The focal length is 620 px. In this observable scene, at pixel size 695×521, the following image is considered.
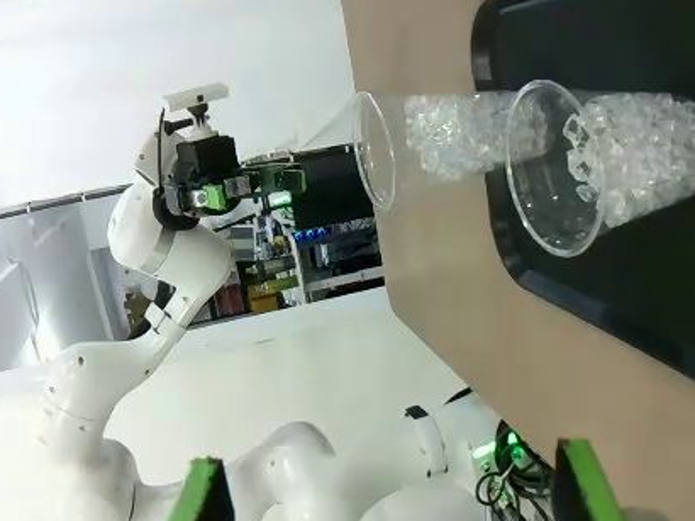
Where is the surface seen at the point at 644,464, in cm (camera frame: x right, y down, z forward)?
(26.6, 17.9, 48.8)

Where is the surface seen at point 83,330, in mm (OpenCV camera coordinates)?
(-1936, 505, 4248)

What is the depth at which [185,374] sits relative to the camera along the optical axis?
1269 mm

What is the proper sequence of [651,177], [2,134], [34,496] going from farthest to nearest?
[2,134]
[34,496]
[651,177]

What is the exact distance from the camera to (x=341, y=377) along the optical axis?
1.33 meters

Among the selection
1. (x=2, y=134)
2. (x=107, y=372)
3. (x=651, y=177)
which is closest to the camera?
(x=651, y=177)

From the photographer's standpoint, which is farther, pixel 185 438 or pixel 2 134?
pixel 2 134

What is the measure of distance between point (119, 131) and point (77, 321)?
248.5cm

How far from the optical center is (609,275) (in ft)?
1.60

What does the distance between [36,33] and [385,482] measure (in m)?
1.95

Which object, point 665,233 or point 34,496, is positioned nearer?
point 665,233

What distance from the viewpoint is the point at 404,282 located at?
1.07 metres

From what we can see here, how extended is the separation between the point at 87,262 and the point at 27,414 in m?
3.55

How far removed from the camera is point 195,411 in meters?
1.28

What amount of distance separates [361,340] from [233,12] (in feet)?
4.49

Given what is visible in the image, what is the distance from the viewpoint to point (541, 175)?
1.134ft

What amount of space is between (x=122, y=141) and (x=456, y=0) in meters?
1.79

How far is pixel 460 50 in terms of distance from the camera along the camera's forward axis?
26.58 inches

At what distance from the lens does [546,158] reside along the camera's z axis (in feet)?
1.12

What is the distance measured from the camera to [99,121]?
6.911 ft

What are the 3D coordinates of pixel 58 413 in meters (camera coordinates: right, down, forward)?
(-0.379, 0.199, 0.735)

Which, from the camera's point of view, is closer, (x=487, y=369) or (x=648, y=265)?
(x=648, y=265)

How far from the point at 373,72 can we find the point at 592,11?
559 mm
